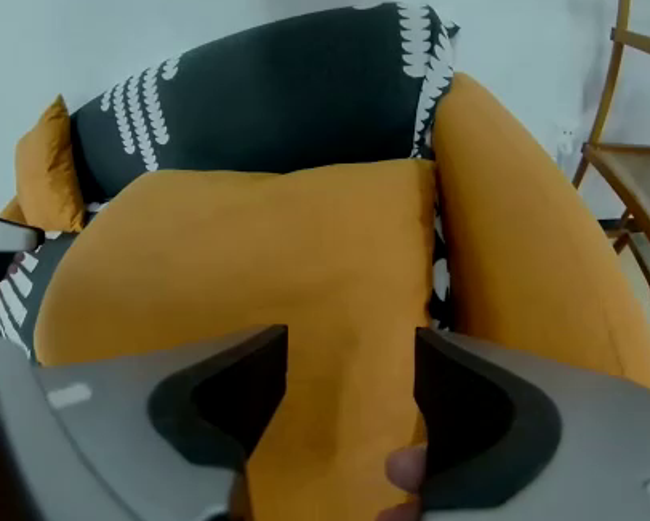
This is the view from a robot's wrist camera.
From the lens, pixel (306,72) is about 12.0 inches away.
The nearer to the camera, of pixel (505,180) and pixel (202,10), is pixel (505,180).
Of the pair pixel (143,185) and pixel (396,165), the one farther out is pixel (143,185).
Of pixel (447,234) and pixel (337,129), the shallower in depth is pixel (447,234).
Between pixel (337,129) and pixel (396,165), the distance is 6.2 inches.
